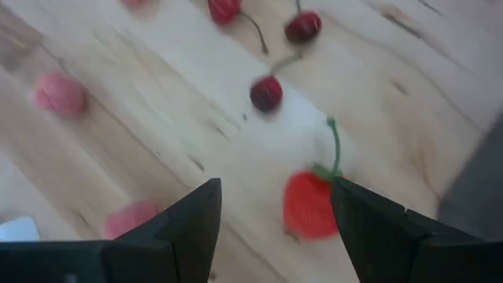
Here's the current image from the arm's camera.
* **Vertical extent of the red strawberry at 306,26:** 1.7 cm
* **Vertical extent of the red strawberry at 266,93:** 1.8 cm
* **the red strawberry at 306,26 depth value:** 16.0 cm
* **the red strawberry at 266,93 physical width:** 2.0 cm
